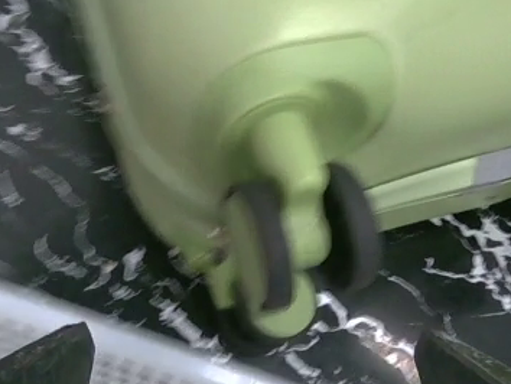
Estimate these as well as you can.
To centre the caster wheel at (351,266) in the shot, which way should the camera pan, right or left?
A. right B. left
A.
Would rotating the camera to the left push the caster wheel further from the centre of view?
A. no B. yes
B.
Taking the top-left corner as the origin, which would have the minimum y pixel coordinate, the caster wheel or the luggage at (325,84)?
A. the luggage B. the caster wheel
A.
